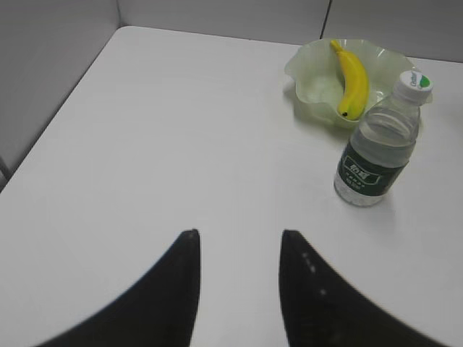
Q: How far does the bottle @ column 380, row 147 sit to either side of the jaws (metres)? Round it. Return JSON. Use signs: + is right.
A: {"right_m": 0.15}
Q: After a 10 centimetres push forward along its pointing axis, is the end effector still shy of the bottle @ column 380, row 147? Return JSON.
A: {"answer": true}
